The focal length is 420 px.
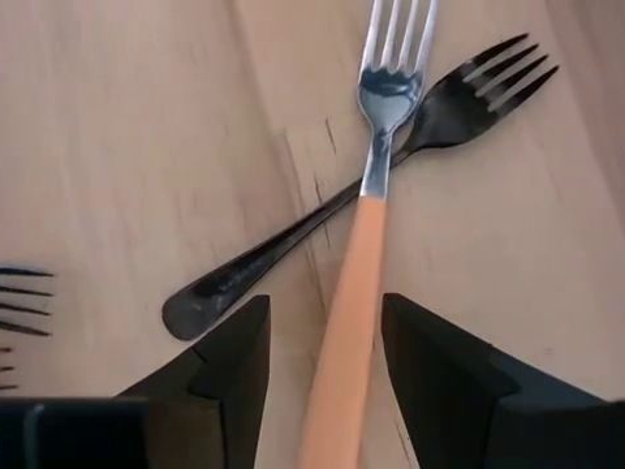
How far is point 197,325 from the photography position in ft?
0.493

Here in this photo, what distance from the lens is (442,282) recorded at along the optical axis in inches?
6.03

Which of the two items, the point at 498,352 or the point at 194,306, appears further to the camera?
the point at 194,306

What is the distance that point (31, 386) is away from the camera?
0.149 metres

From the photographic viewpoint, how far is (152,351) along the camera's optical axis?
15.1 centimetres

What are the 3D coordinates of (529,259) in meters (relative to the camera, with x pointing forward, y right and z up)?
(0.154, 0.077, -0.009)

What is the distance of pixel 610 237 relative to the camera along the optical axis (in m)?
0.155

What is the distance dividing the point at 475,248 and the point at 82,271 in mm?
145

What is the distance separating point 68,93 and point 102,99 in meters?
0.014

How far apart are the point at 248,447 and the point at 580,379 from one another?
0.419ft

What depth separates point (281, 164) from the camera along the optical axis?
158 millimetres

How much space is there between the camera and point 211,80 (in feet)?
0.532

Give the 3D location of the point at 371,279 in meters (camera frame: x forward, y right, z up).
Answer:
(0.145, 0.020, -0.015)

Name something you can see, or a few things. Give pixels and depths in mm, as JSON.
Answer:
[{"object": "black fork", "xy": [327, 211], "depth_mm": 154}, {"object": "orange-handled fork", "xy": [362, 248], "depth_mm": 147}]

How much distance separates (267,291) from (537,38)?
0.139 m

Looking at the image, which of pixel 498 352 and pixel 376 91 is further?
pixel 376 91

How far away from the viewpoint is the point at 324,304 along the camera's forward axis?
15.2cm

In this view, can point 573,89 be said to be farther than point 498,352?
Yes
